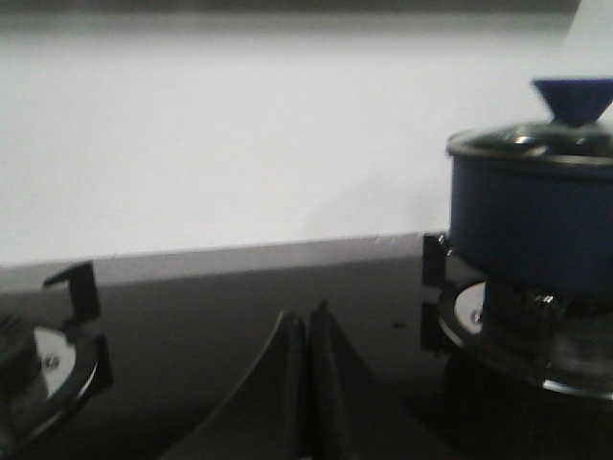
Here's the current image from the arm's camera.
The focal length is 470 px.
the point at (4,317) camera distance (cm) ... 34.2
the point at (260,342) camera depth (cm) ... 36.0
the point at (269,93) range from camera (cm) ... 54.4
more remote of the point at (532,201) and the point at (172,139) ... point at (172,139)
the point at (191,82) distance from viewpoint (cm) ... 52.3
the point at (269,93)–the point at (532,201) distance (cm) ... 34.2
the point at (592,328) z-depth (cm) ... 30.9
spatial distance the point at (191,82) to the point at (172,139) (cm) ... 6.6
